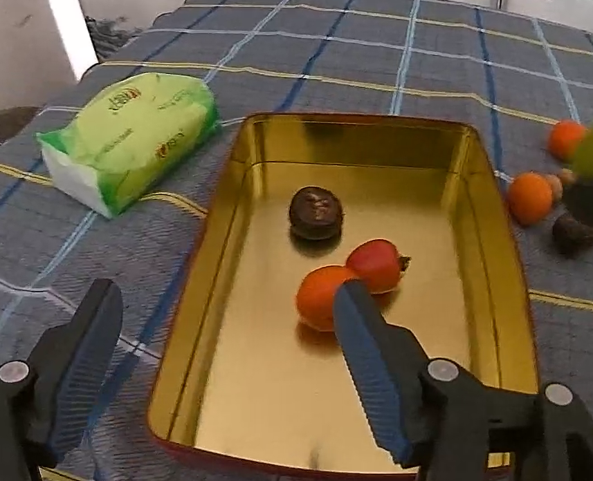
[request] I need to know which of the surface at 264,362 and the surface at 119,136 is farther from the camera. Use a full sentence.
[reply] Comparing the surface at 119,136 and the surface at 264,362, the more distant object is the surface at 119,136.
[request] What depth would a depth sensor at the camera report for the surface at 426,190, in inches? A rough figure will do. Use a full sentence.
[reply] The distance from the camera to the surface at 426,190 comes out to 12 inches.
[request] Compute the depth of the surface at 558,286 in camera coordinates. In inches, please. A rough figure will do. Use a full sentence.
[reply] The depth of the surface at 558,286 is 10 inches.
